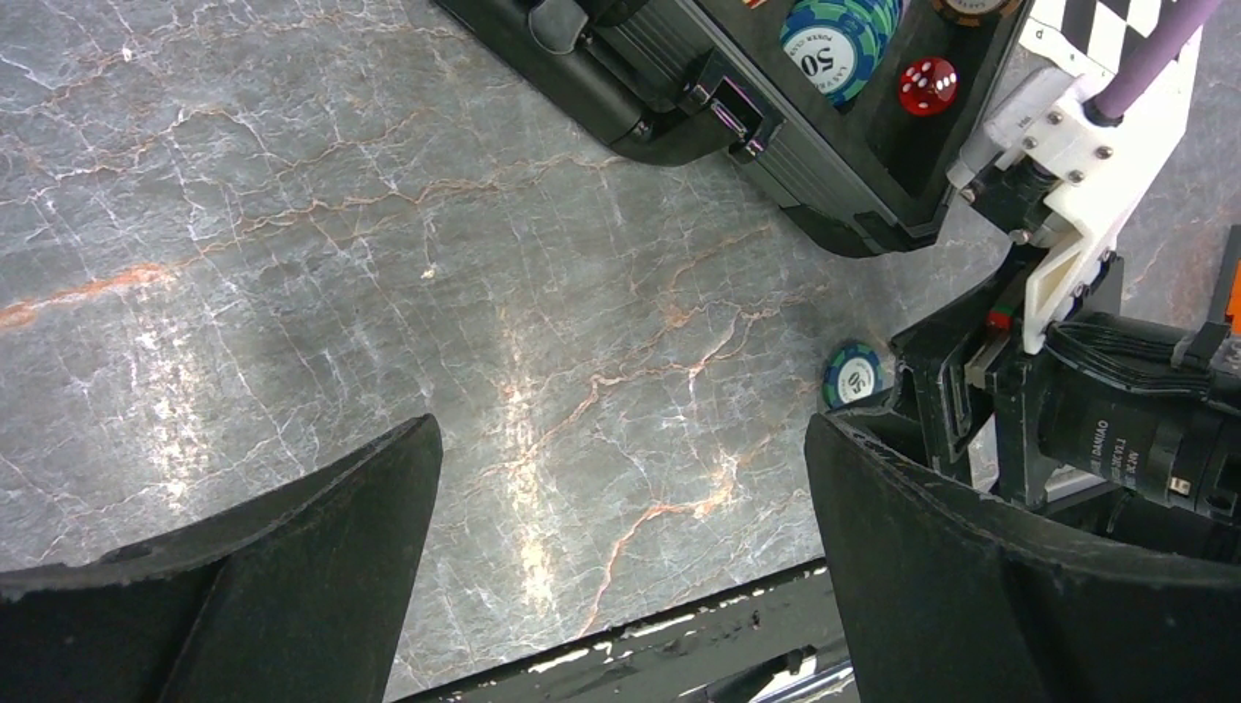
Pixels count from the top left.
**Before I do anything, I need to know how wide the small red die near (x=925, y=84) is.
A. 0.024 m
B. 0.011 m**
A

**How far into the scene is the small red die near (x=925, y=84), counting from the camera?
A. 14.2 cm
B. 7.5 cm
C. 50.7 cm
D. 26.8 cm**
D

